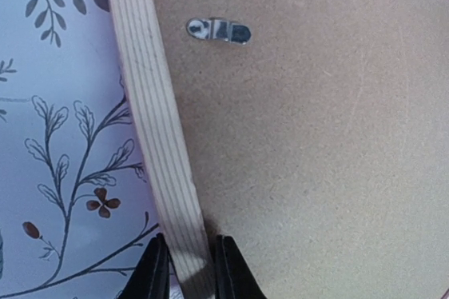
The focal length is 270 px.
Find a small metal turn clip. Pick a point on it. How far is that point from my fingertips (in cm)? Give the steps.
Where the fingertips would meet: at (191, 248), depth: about 9.4 cm
Small metal turn clip: at (222, 29), depth: about 10.2 cm
Ahead = object depth - fingertip depth = 10.2 - 9.4 = 0.8 cm
Right of the fingertips: about 1.2 cm
Down from the fingertips: about -8.3 cm
Straight-line distance = sqrt(ahead^2 + right^2 + down^2) = sqrt(0.8^2 + 1.2^2 + (-8.3)^2) = 8.4 cm
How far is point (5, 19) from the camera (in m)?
0.089
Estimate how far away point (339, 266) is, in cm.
11.8
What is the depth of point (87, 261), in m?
0.094
